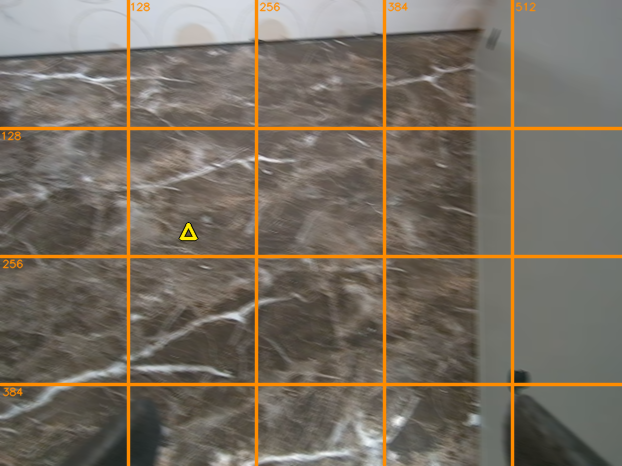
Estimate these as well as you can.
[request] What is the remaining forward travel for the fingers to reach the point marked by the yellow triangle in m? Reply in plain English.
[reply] Around 0.248 metres to go.
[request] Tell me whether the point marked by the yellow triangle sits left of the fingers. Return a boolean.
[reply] true
